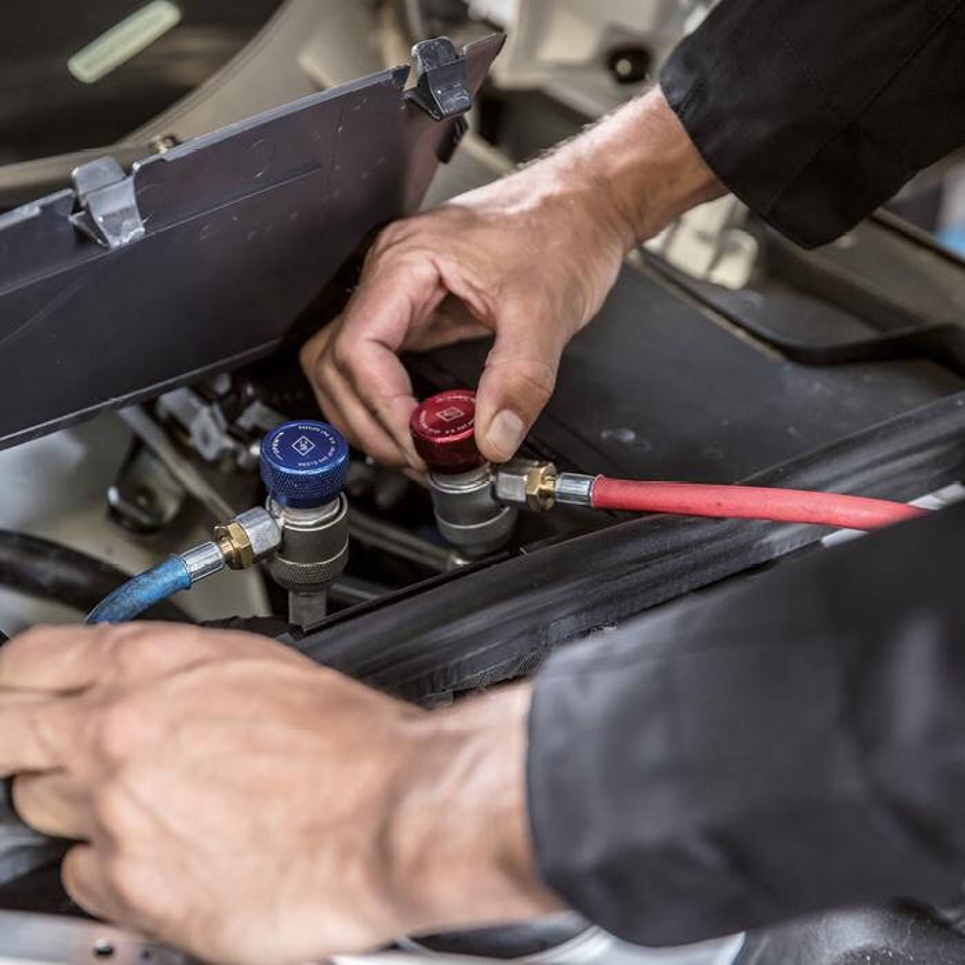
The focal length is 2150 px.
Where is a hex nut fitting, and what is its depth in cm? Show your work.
Location: (248, 538)
Endpoints: (222, 553), (276, 523)
Size in the image = sqrt((276 - 222)^2 + (553 - 523)^2) = 62 px
Physical size: about 2.3 cm
Depth = focal length * physical size / size in the image = 2150 * 2.3 / 62 = 79.8 cm
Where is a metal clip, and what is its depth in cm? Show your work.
Location: (106, 203)
Endpoints: (91, 161), (122, 246)
Size in the image = sqrt((122 - 91)^2 + (246 - 161)^2) = 90 px
Physical size: about 3.2 cm
Depth = focal length * physical size / size in the image = 2150 * 3.2 / 90 = 76.4 cm
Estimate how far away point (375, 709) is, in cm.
66.5
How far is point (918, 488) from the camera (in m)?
0.87
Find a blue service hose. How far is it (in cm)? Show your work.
Location: (142, 592)
Endpoints: (84, 622), (186, 567)
Size in the image = sqrt((186 - 84)^2 + (622 - 567)^2) = 116 px
Physical size: about 4.2 cm
Depth = focal length * physical size / size in the image = 2150 * 4.2 / 116 = 77.8 cm
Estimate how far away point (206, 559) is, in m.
0.80
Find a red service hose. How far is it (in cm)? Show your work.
Location: (749, 503)
Endpoints: (592, 495), (922, 514)
Size in the image = sqrt((922 - 592)^2 + (514 - 495)^2) = 331 px
Physical size: about 12.3 cm
Depth = focal length * physical size / size in the image = 2150 * 12.3 / 331 = 79.9 cm
